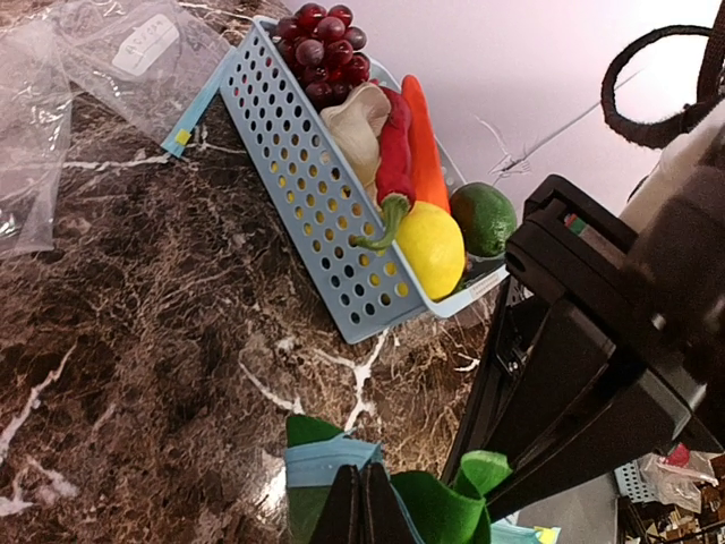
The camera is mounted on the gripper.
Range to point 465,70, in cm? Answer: Point 465,70 sits about 58.1 cm away.
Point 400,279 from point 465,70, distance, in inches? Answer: Just about 20.2 in.
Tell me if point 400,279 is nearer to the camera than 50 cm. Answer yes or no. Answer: yes
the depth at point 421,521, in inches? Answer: 3.6 in or so.
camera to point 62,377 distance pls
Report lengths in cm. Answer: 14.6 cm.
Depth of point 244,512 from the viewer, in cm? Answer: It's roughly 17.4 cm from the lens.
